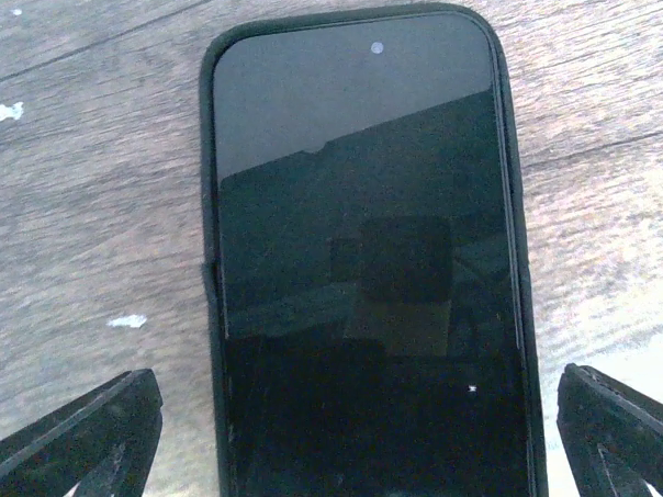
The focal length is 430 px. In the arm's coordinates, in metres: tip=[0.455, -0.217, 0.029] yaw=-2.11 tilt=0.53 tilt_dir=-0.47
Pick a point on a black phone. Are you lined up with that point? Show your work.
Black phone: pixel (374, 349)
Spot straight below the gripper: (359, 387)
Error right in the image ≈ 0.004 m
Error up in the image ≈ 0.009 m
Image right, in the arm's axes = (cos(yaw), sin(yaw)) = (cos(-2.11), sin(-2.11)) = (-0.513, -0.858)
Image up, in the arm's axes = (-sin(yaw), cos(yaw)) = (0.858, -0.513)
Move = error right × image right + error up × image up = 0.004 × (-0.513, -0.858) + 0.009 × (0.858, -0.513) = (0.006, -0.008) m
New position = tip + move = (0.455, -0.217) + (0.006, -0.008) = (0.461, -0.225) m
Length of the move = √(0.006² + (-0.008)²) = 0.010 m
Lined up (within 0.02 m)? 0.010 < 0.02, so yes
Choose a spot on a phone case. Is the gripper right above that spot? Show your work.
Phone case: pixel (227, 38)
Spot straight below the gripper: (359, 387)
Error right in the image ≈ -0.032 m
Error up in the image ≈ 0.085 m
Image right, in the arm's axes = (cos(yaw), sin(yaw)) = (cos(-2.11), sin(-2.11)) = (-0.513, -0.858)
Image up, in the arm's axes = (-sin(yaw), cos(yaw)) = (0.858, -0.513)
Move = error right × image right + error up × image up = -0.032 × (-0.513, -0.858) + 0.085 × (0.858, -0.513) = (0.089, -0.016) m
New position = tip + move = (0.455, -0.217) + (0.089, -0.016) = (0.544, -0.233) m
Length of the move = √(0.089² + (-0.016)²) = 0.090 m
Lined up (within 0.02 m)? 0.090 ≥ 0.02, so no
